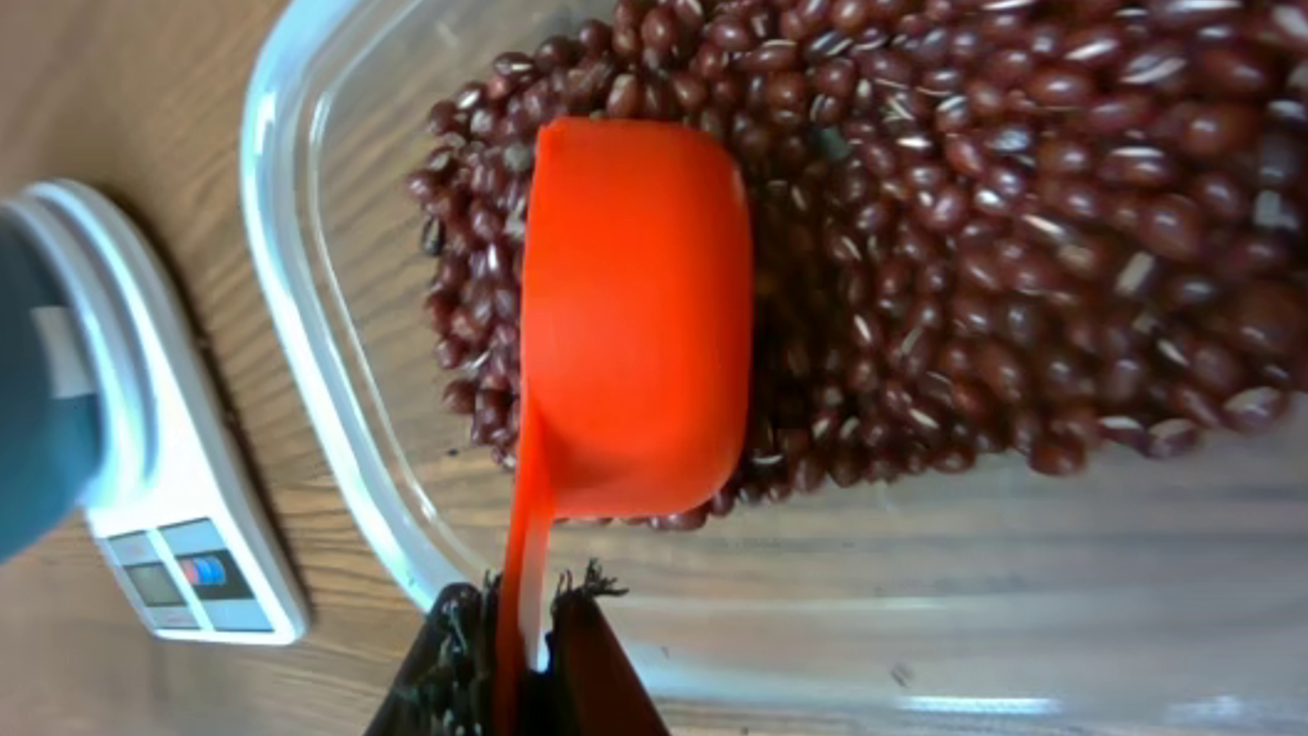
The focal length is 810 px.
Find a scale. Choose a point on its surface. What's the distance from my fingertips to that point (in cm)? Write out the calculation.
Where the fingertips would meet: at (541, 631), depth ≈ 9.5 cm
Scale: at (179, 516), depth ≈ 34.0 cm
Forward = object depth − fingertip depth = 34.0 − 9.5 = 24.5 cm
Right of the fingertips ≈ -15.4 cm
Down from the fingertips ≈ 4.2 cm
Distance = √(forward² + right² + down²) = √(24.5² + (-15.4)² + 4.2²) = 29.2 cm
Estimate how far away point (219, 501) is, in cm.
31.4
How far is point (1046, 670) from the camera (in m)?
0.151
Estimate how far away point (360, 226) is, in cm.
24.6
